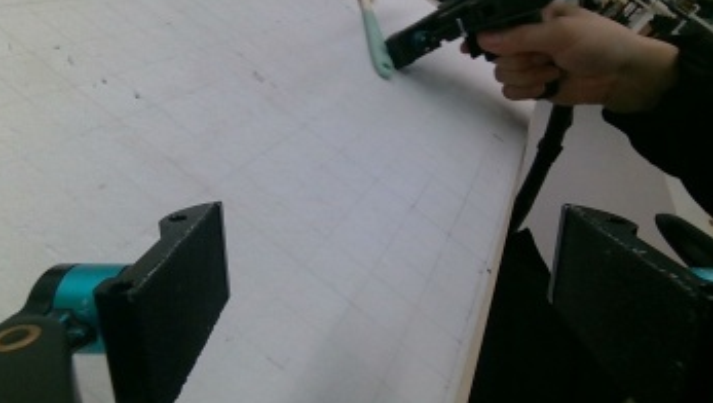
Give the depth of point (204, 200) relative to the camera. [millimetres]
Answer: 174 millimetres
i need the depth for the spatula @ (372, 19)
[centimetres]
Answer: 40.4 centimetres
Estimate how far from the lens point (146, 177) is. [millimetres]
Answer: 167 millimetres
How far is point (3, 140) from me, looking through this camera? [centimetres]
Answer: 14.8 centimetres
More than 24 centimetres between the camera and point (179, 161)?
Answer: no
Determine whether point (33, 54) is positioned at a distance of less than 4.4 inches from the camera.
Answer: no
